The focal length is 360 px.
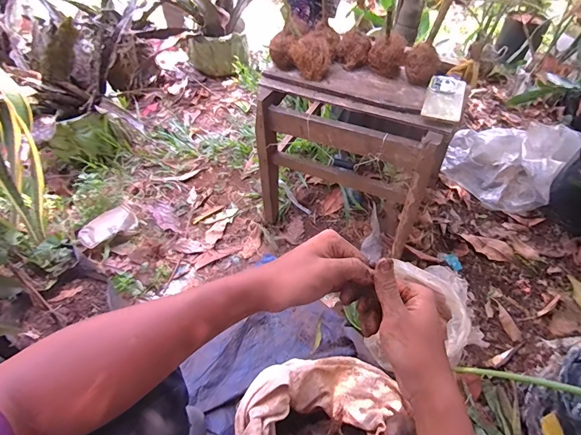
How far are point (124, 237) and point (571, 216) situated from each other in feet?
4.558

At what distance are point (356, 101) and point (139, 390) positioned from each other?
0.679 m

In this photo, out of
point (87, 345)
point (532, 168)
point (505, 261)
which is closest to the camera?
point (87, 345)

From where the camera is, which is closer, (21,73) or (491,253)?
(491,253)

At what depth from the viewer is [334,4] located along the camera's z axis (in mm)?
946

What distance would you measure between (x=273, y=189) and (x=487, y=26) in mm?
1503

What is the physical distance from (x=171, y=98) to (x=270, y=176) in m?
0.924

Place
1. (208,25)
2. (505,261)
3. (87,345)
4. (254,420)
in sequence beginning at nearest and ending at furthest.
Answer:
(87,345) < (254,420) < (505,261) < (208,25)

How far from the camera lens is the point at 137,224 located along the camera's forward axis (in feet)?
3.788

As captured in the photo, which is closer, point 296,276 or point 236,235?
point 296,276

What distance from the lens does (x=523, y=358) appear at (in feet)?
2.743

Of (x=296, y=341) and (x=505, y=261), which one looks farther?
(x=505, y=261)

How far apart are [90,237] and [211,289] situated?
2.910ft

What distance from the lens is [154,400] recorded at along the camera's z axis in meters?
0.385

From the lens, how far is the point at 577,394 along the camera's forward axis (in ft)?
1.932

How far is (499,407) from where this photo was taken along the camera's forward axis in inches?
30.00

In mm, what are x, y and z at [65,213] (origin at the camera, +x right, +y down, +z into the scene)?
(-713, -12, 1207)

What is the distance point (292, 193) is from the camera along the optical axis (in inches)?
47.73

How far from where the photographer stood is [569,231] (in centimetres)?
111.0

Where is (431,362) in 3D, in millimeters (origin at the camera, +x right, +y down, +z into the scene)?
(127, 130, 320)

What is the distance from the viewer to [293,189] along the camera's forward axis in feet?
4.050

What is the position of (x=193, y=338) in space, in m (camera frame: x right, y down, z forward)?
(-0.090, 0.113, 0.346)

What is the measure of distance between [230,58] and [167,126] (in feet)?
1.760
